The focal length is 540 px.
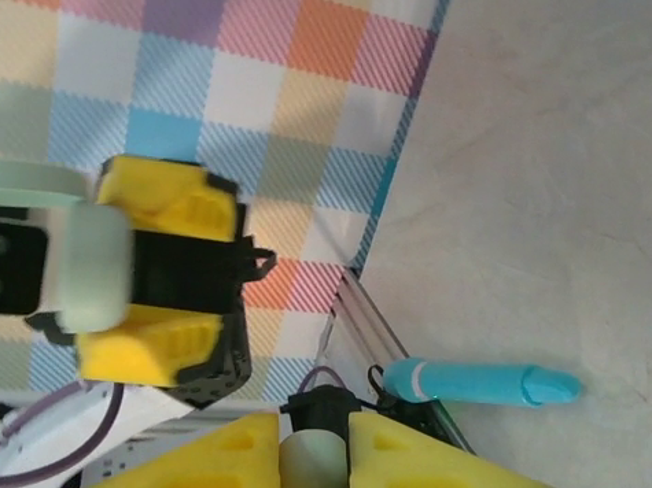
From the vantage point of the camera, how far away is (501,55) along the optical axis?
53.1 centimetres

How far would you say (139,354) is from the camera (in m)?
0.178

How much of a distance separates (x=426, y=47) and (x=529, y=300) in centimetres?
40.1

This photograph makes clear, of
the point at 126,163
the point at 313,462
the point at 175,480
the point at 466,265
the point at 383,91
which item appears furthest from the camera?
the point at 383,91

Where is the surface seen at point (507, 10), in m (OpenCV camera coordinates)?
(0.178, -0.230, 0.533)

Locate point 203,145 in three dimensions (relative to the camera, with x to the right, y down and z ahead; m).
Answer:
(-0.156, -0.125, 0.681)

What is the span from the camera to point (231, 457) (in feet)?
0.243

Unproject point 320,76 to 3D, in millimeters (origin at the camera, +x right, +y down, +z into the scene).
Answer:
(-7, -215, 687)

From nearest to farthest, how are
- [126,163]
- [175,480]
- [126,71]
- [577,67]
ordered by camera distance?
1. [175,480]
2. [126,163]
3. [577,67]
4. [126,71]

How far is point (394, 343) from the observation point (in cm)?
65.2

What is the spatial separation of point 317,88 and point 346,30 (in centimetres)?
7.8

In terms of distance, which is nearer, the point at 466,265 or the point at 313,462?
the point at 313,462

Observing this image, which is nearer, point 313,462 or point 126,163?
point 313,462

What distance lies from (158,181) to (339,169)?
0.575m

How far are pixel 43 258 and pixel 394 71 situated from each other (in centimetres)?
57.6

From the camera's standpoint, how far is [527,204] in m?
0.471

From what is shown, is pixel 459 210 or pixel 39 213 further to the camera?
pixel 459 210

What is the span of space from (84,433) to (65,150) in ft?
1.250

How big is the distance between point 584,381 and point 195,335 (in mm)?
309

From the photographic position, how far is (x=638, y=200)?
0.371m

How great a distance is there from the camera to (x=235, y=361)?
35.8 centimetres

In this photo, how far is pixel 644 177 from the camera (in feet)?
1.212

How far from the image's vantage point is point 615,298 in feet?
1.243
